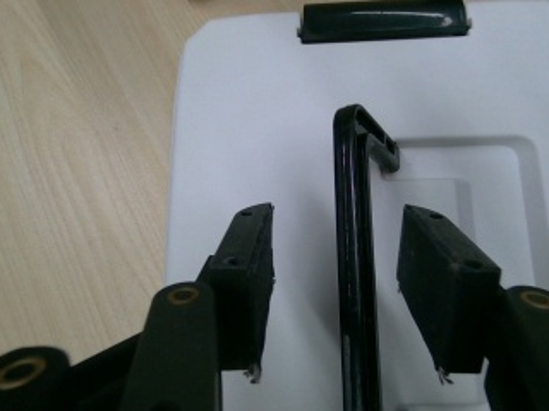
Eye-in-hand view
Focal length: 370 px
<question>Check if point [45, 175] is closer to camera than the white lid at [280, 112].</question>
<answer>no</answer>
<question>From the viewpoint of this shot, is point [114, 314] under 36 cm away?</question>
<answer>yes</answer>
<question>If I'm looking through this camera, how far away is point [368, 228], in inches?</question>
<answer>4.0 in from the camera.</answer>
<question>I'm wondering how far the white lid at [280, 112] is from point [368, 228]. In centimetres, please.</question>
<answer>About 6.8 cm.</answer>
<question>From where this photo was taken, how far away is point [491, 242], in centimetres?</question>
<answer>Roughly 13.4 cm.</answer>
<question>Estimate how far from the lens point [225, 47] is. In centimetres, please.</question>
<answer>Depth: 15.8 cm.</answer>
